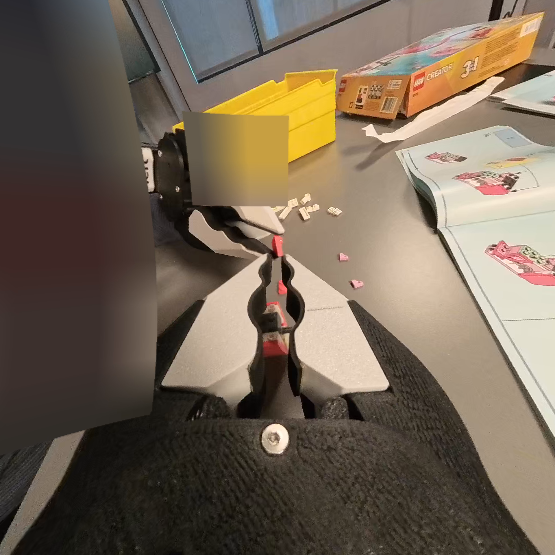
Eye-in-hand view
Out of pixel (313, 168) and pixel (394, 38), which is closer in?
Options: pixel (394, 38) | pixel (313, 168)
pixel (313, 168)
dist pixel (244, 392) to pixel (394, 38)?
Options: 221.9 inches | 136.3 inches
136.3 inches
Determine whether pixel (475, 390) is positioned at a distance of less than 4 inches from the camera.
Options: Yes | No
No
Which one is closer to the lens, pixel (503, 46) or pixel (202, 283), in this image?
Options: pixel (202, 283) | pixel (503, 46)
pixel (202, 283)
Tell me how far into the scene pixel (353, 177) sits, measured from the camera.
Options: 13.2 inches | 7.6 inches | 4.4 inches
13.2 inches
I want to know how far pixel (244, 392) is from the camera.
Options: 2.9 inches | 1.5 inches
2.9 inches
